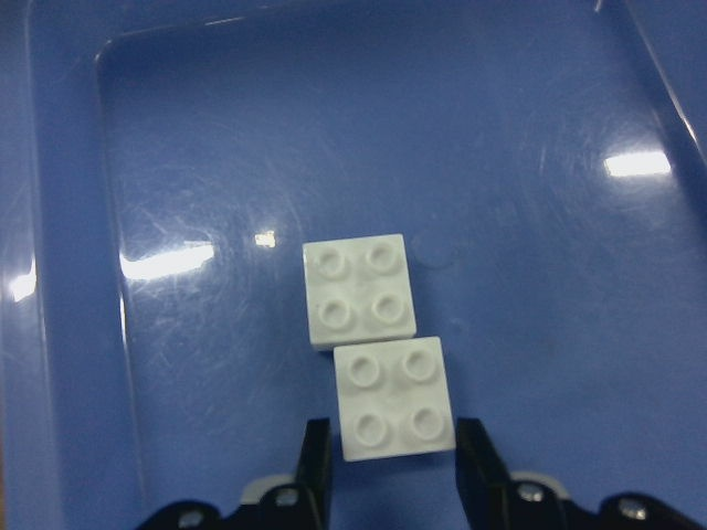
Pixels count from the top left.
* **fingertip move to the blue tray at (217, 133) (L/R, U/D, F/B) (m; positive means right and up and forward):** (-0.064, +0.105, +0.042)
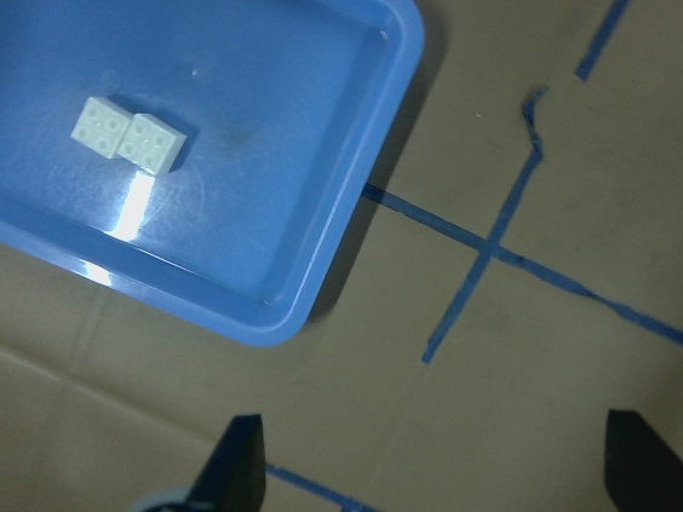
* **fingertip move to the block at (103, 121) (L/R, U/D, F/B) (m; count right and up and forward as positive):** (-0.212, +0.106, +0.239)
